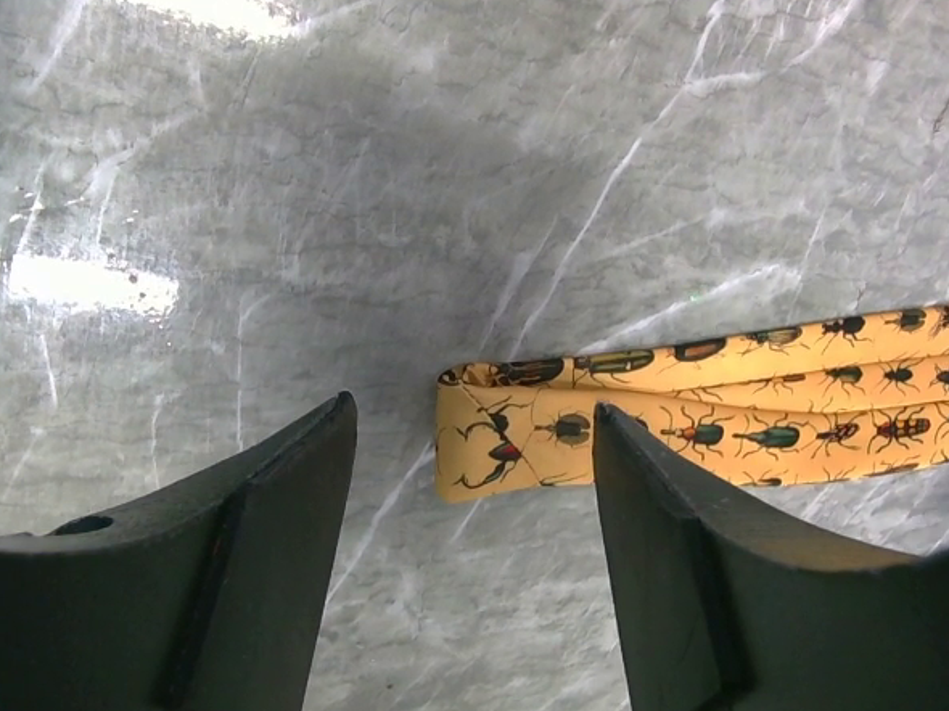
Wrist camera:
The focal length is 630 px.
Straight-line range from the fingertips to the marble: 0.08 metres.
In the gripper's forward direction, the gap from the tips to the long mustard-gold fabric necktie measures 0.07 metres.
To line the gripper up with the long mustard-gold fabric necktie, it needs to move 0.15 metres to the right.
